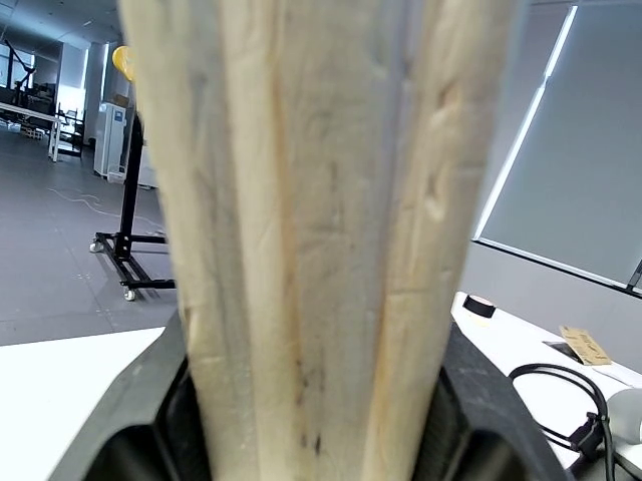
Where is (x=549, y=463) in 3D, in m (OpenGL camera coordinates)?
(0.035, -0.031, -0.047)

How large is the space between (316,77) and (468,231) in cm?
3.3

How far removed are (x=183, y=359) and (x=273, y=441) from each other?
2.5 cm

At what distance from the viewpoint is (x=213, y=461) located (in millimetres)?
64

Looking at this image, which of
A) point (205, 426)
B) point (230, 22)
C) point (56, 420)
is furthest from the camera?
point (56, 420)

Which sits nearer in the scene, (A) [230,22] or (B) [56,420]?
(A) [230,22]

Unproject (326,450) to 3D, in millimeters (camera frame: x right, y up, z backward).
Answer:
(1, -39, -63)

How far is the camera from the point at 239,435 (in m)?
0.062

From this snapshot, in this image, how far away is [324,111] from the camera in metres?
0.043

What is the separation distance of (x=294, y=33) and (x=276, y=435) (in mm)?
69

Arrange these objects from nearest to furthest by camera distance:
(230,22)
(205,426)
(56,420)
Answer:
(230,22) < (205,426) < (56,420)

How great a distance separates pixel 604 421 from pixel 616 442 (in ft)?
0.056

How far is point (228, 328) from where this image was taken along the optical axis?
55mm

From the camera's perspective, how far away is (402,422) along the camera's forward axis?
6.0 cm

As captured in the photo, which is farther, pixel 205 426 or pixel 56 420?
pixel 56 420

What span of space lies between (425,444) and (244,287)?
4.8cm

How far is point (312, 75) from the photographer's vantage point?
41mm

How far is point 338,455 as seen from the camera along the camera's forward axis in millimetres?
64

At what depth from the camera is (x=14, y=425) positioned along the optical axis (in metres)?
0.278

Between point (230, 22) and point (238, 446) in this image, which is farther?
point (238, 446)

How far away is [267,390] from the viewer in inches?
2.31

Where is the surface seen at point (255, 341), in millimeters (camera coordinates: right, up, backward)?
(-12, -14, -56)

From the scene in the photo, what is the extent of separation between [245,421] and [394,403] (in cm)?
3.0
